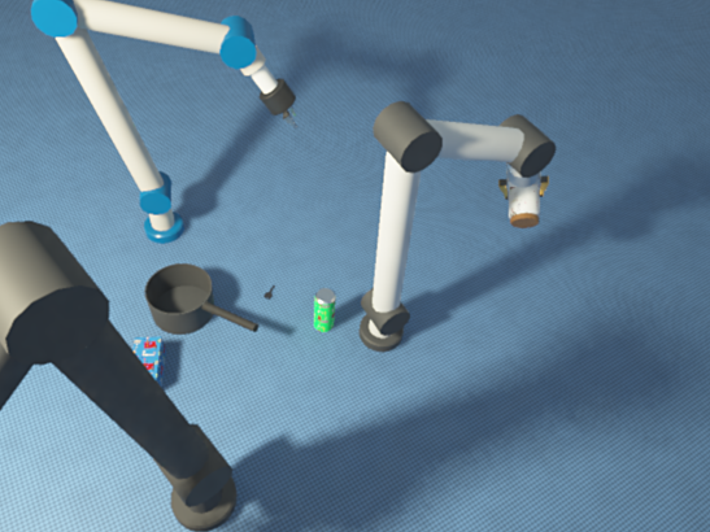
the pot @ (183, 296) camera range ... 1.65 m.
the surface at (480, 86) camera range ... 2.44 m.
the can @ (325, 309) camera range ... 1.52 m.
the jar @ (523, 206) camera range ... 1.43 m.
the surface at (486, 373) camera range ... 1.56 m.
